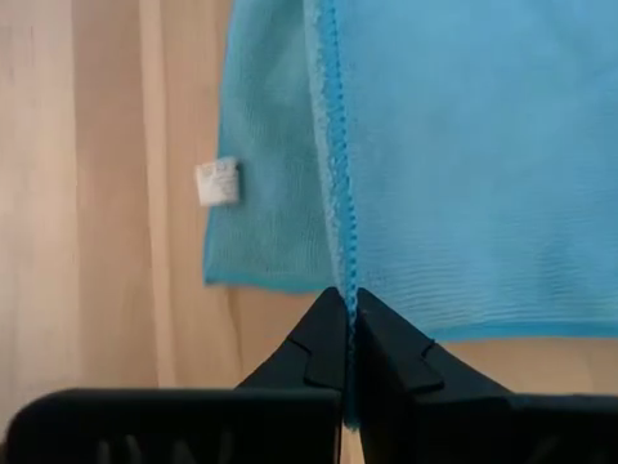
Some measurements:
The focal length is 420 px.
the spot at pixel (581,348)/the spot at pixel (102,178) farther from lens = spot at pixel (102,178)
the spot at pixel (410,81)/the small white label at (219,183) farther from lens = small white label at (219,183)
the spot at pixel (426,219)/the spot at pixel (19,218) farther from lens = spot at pixel (19,218)
